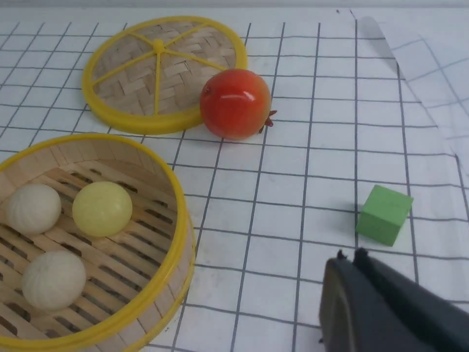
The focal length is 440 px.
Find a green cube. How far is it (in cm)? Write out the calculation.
Pixel: (383, 213)
Edge pixels: (373, 240), (394, 191)
Size in pixels = √((394 − 373)² + (240 − 191)²) = 53 px
True size ≈ 4.7 cm
Depth = focal length × true size ÷ size in pixels = 440 × 4.7 ÷ 53 = 39.0 cm
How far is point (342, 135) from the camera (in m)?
0.487
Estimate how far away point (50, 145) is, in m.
0.459
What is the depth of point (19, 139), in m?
0.577
